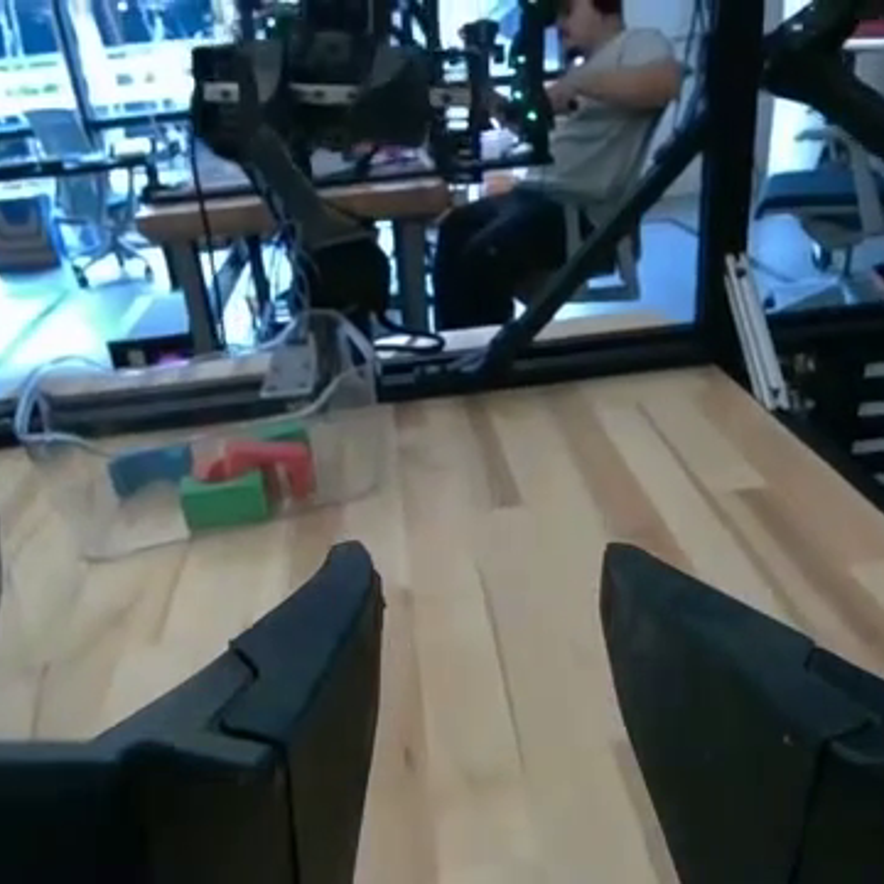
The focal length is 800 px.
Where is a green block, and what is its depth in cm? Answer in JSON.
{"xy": [222, 504], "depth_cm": 58.6}
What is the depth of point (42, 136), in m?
3.908
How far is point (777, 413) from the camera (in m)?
0.670
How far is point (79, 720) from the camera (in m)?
0.428
